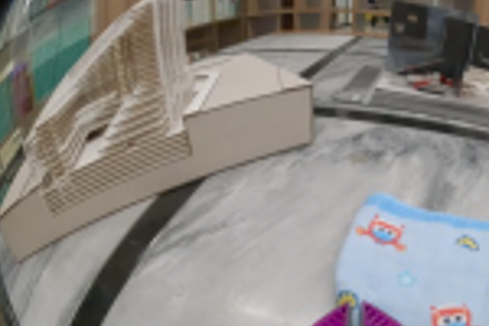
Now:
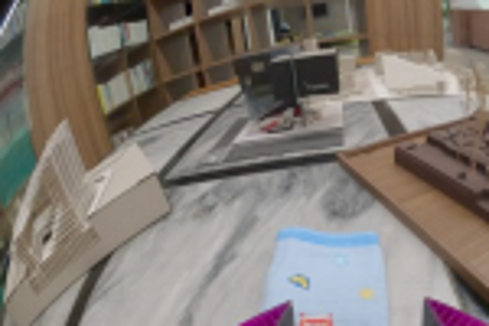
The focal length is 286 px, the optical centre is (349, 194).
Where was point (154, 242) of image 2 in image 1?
[290, 180]
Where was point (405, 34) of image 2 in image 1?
out of view
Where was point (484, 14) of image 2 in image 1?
out of view
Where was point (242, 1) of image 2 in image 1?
out of view
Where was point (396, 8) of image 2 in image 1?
out of view
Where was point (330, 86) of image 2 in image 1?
out of view
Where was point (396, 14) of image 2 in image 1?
out of view
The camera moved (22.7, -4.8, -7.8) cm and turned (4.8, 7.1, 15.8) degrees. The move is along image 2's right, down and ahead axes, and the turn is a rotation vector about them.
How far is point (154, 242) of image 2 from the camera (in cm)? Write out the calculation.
Same point in image 1: (290, 180)
Lens distortion: too large to triangulate
Depth ≈ 40.4 cm
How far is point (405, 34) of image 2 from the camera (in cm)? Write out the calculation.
Same point in image 1: out of view, so can't triangulate
Depth ≈ 234.8 cm
